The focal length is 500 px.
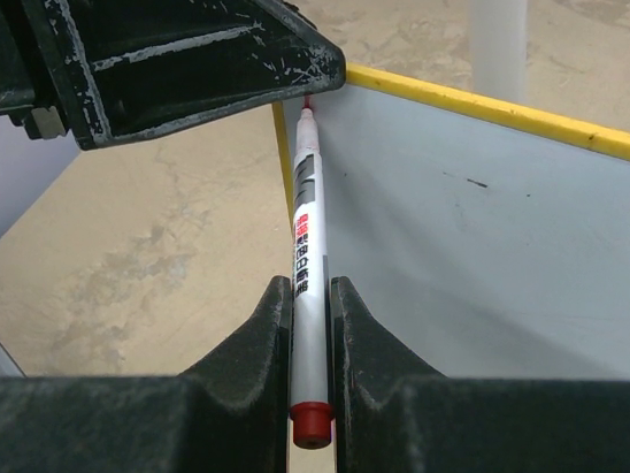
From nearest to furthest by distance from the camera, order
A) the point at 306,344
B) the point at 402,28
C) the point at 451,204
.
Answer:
1. the point at 306,344
2. the point at 451,204
3. the point at 402,28

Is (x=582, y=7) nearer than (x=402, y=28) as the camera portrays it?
Yes

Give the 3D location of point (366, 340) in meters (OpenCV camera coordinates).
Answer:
(0.010, 0.021, 0.101)

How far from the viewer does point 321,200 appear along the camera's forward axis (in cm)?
16.2

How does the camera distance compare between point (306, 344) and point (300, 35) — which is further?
point (300, 35)

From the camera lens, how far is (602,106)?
0.377 meters

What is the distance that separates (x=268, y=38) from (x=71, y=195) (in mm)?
458

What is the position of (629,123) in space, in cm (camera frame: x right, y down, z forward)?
(23.2, -8.3, 36.3)

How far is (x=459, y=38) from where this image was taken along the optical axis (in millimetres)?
461

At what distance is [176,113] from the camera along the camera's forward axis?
158 mm

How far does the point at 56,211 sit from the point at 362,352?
527mm

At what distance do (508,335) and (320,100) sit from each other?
118 mm

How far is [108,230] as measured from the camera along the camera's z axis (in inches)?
19.38

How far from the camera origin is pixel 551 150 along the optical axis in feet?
0.470

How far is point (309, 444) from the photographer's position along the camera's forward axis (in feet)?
0.337

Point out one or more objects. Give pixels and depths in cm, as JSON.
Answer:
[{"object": "whiteboard", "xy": [535, 251], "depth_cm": 16.6}, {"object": "marker", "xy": [307, 239], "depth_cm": 14.8}]

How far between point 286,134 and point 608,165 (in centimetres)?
12.6

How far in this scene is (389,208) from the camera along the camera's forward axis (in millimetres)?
200
